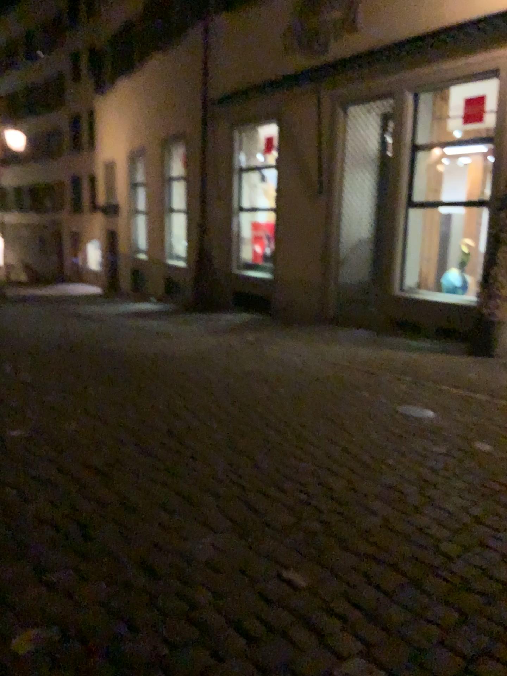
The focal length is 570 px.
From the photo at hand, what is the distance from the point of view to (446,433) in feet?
14.2

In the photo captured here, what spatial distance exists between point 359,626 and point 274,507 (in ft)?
3.13

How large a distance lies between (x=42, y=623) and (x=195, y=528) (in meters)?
0.82

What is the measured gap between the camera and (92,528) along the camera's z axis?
2.61 metres

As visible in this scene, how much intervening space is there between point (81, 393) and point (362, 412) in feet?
7.41

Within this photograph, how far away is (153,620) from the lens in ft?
6.56

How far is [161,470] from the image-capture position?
3322 millimetres

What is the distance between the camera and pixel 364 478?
3.41 m

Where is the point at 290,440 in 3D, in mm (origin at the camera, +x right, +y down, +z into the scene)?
(267, 775, 3980)

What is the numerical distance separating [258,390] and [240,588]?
272 centimetres

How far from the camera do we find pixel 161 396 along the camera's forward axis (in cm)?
462

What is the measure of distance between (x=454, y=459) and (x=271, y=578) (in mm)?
2016

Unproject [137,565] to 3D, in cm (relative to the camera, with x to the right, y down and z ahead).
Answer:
(-48, 97, 236)

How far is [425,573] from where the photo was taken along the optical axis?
2.41 m

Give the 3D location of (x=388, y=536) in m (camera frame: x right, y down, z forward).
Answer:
(0.65, 0.98, 2.71)

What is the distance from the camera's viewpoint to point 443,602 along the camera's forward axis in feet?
7.27

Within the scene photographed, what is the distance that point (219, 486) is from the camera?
3168mm
